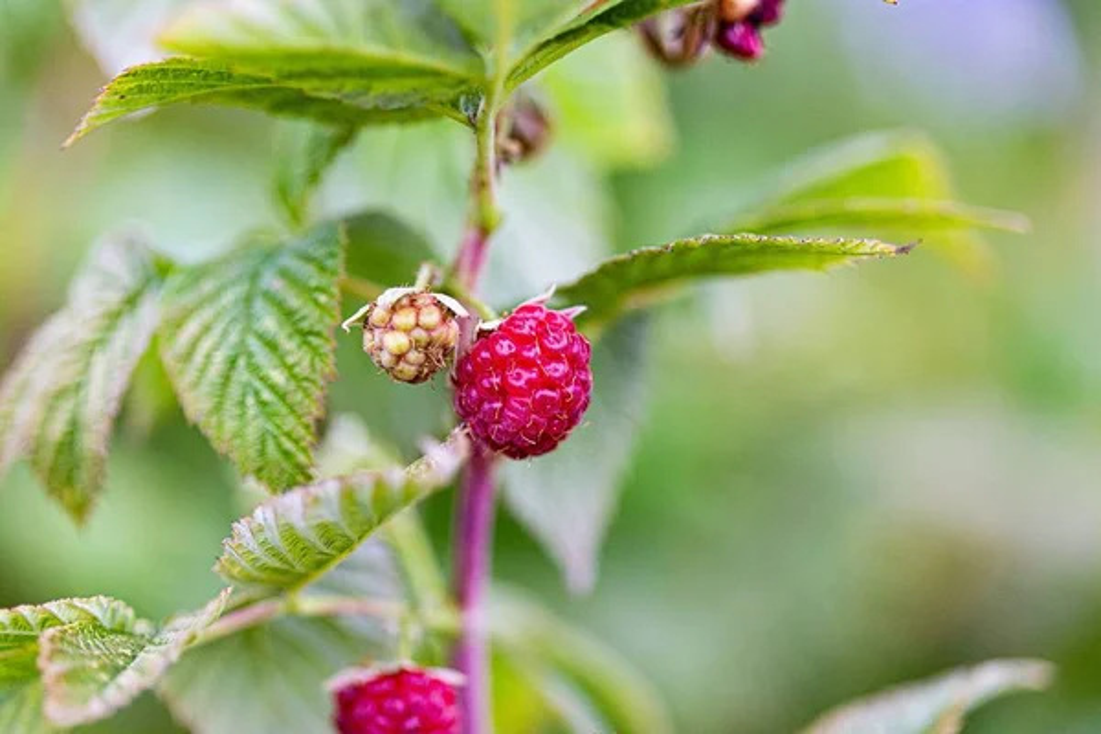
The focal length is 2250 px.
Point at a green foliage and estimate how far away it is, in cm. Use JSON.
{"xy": [705, 261], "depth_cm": 31.3}
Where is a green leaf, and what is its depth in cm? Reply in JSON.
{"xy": [222, 92], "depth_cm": 29.5}
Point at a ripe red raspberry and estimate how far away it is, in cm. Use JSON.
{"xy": [525, 382], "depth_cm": 28.9}
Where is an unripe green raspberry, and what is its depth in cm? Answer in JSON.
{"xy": [410, 333], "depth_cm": 29.0}
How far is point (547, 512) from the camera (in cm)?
36.6
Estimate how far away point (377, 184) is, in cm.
41.5
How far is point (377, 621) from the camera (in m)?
0.352
